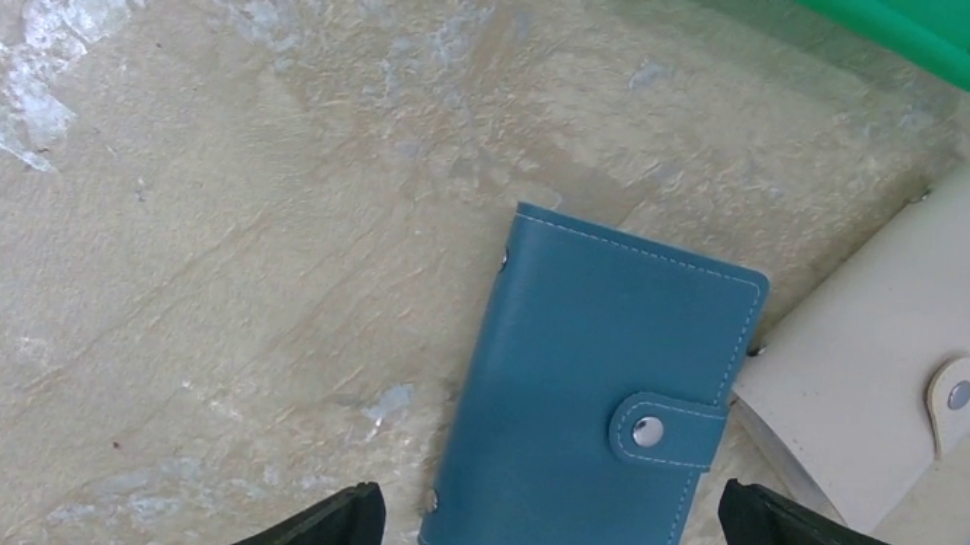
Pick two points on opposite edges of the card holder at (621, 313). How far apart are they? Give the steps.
Real size ≈ 7.9 cm
Edge pixels: (467, 376), (714, 450)
Apparent size = √((714 - 467)² + (450 - 376)²) = 258 px
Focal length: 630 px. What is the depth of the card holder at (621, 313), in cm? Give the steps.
Depth = focal length × real size / apparent size = 630 × 7.9 / 258 = 19.3 cm
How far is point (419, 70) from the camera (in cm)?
16.2
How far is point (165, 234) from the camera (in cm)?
15.6
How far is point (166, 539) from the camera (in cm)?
17.8
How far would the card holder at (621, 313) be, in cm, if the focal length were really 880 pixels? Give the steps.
Depth = focal length × real size / apparent size = 880 × 7.9 / 258 = 26.9 cm
